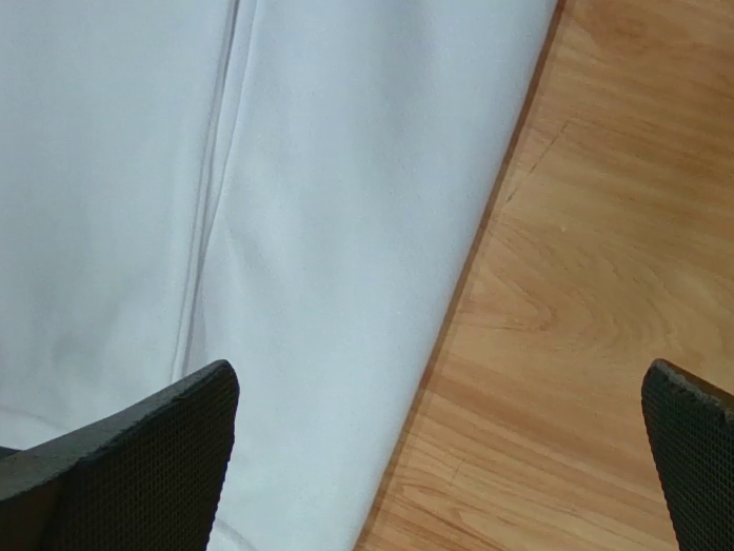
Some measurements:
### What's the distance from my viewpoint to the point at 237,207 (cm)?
27.1 cm.

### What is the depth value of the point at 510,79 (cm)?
21.5 cm.

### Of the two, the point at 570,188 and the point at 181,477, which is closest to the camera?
The point at 181,477.

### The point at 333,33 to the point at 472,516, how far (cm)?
18.8 cm.

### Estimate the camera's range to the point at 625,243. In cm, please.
21.3 cm.

